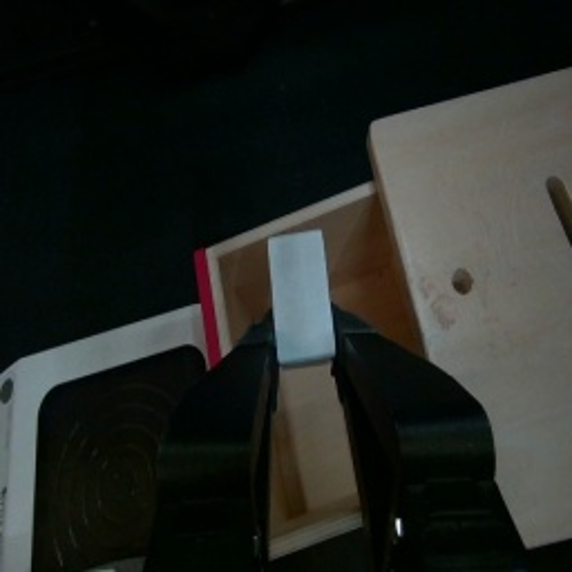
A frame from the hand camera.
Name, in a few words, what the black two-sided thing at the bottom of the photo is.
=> A robot gripper.
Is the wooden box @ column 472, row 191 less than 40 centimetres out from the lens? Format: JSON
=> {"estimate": true}
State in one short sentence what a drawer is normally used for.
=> A drawer is normally used for storing things.
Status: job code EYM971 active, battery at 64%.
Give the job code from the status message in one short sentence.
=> The job code is EYM971.
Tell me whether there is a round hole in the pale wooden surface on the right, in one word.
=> Yes
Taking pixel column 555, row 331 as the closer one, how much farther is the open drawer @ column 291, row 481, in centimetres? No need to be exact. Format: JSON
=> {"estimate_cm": 7}
